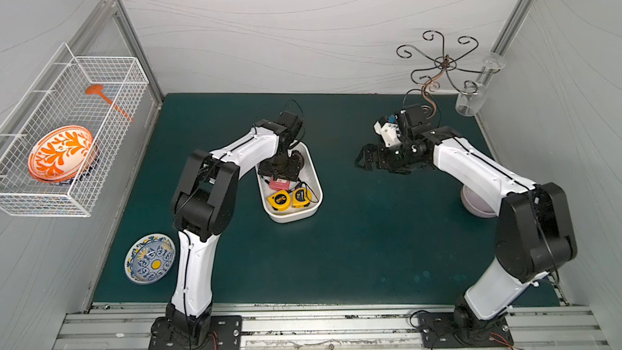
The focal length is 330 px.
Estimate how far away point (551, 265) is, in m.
0.48
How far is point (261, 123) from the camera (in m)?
0.76
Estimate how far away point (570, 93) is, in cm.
83.6
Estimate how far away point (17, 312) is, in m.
0.64
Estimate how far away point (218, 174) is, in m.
0.55
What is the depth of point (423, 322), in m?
0.76
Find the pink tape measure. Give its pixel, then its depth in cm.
(276, 183), 97.4 cm
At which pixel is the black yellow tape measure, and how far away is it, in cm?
(301, 197), 94.3 cm
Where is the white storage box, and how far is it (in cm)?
(308, 176), 100.7 cm
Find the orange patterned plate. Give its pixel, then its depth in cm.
(63, 154), 65.0 cm
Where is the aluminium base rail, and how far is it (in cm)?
(265, 327), 76.1 cm
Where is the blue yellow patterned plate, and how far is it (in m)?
(154, 256), 0.848 m
